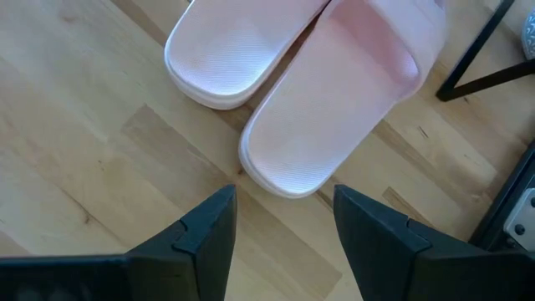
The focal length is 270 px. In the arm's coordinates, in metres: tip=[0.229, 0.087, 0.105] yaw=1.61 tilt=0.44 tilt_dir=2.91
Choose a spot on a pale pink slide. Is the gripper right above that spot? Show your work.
Pale pink slide: at (361, 65)
Spot straight below the gripper: (266, 184)
Gap right in the picture ≈ 0.078 m
Gap up in the picture ≈ 0.095 m
Picture right, in the arm's axes = (cos(yaw), sin(yaw)) = (cos(1.61), sin(1.61)) = (-0.039, 0.999)
Picture up, in the arm's axes = (-sin(yaw), cos(yaw)) = (-0.999, -0.039)
Move = gap right * picture right + gap up * picture up = 0.078 * (-0.039, 0.999) + 0.095 * (-0.999, -0.039) = (-0.098, 0.074) m
Target = tip + move = (0.229, 0.087) + (-0.098, 0.074) = (0.131, 0.161) m
Distance to move = sqrt((-0.098)^2 + 0.074^2) = 0.123 m
Lined up (within 0.02 m)? 0.123 >= 0.02, so no
